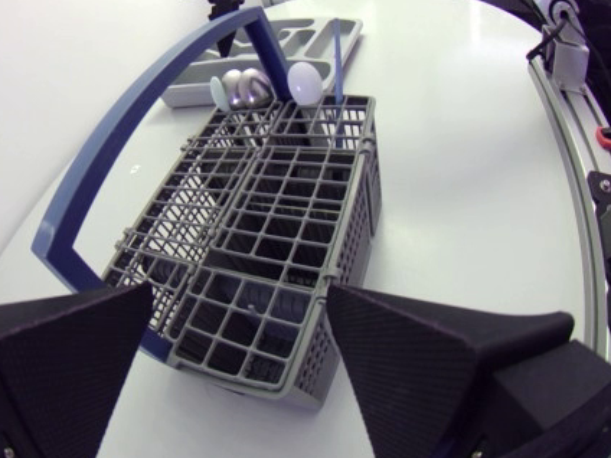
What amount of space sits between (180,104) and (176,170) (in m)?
0.386

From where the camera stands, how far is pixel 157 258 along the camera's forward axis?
181mm

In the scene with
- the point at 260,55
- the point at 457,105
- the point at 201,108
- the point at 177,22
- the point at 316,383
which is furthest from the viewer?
the point at 177,22

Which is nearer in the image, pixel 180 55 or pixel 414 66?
pixel 180 55

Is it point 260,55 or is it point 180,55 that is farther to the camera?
point 260,55

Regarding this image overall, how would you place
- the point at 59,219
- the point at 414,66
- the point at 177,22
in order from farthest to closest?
1. the point at 177,22
2. the point at 414,66
3. the point at 59,219

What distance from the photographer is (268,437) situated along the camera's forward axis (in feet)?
0.713

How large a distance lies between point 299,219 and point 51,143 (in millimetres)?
666

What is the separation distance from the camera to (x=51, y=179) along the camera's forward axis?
548 mm

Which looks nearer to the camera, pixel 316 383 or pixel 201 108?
pixel 316 383

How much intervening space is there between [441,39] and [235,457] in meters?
0.680

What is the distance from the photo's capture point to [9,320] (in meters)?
0.038

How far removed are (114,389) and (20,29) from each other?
29.80 inches

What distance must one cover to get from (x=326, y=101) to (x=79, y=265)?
215mm

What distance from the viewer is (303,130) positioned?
0.243 meters

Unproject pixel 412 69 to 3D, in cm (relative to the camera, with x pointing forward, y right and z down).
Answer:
(45.8, 18.1, -24.5)

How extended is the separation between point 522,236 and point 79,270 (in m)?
0.336

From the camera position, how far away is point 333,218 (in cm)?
18.8

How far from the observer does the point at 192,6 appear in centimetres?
83.9

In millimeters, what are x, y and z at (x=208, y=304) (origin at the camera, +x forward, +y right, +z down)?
(163, -50, 40)

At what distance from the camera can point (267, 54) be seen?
217 mm

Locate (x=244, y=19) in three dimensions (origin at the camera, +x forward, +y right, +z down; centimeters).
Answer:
(17.4, -3.4, -13.3)

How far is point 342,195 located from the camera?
19.7cm
